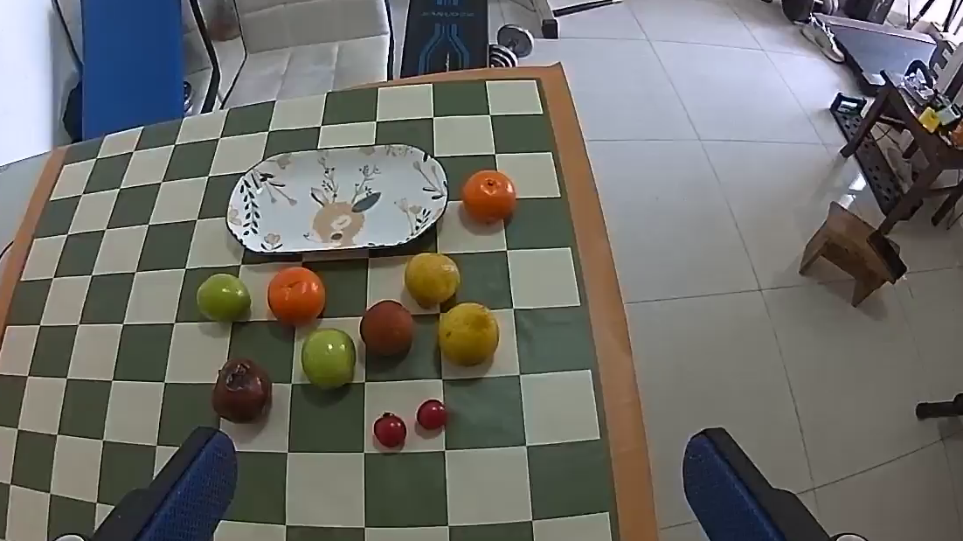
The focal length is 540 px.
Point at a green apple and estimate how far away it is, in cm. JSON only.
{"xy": [329, 352], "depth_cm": 51.0}
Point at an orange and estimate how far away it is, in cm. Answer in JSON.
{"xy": [295, 293], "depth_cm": 53.8}
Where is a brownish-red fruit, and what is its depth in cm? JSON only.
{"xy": [242, 391], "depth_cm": 47.5}
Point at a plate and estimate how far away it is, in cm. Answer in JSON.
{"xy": [363, 194], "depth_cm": 64.8}
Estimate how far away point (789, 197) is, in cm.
154.9
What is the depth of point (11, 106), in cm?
89.9
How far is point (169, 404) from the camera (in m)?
0.522
